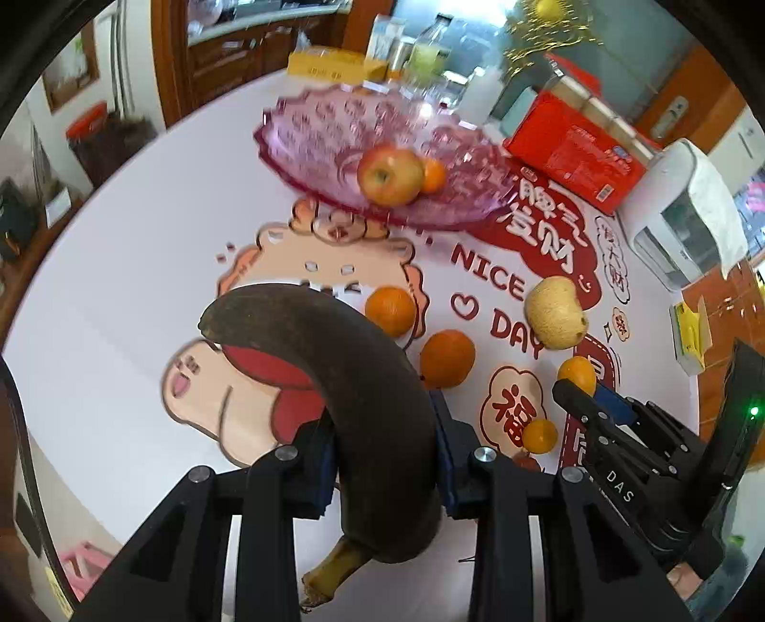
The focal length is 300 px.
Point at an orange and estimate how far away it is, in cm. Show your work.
Position in the image: (447, 357)
Edge pixels: (446, 330), (449, 387)
Apparent span = √((449 - 446)² + (387 - 330)²) = 57 px
Actual span ≈ 4.2 cm
Distance from the camera = focal length · actual span / apparent span = 300 · 4.2 / 57 = 22.1 cm
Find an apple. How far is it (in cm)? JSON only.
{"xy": [391, 173], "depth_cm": 24.8}
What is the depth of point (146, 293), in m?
0.202
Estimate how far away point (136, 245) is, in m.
0.215
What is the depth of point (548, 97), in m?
0.312
